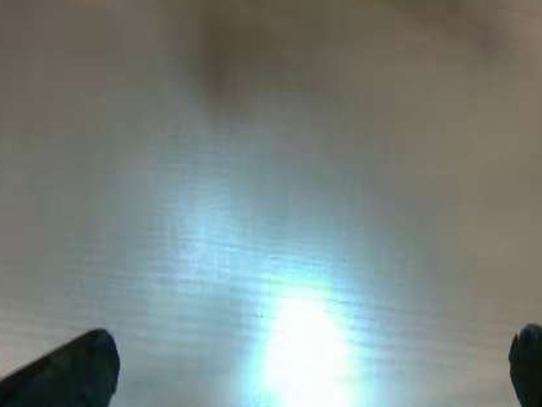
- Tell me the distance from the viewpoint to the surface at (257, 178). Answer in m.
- 0.210 m
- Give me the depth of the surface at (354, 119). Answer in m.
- 0.201 m
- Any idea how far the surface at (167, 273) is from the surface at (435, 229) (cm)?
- 14.4 cm
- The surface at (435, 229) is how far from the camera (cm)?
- 21.7 cm
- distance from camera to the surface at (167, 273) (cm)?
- 22.6 cm
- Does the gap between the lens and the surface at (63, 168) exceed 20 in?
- No
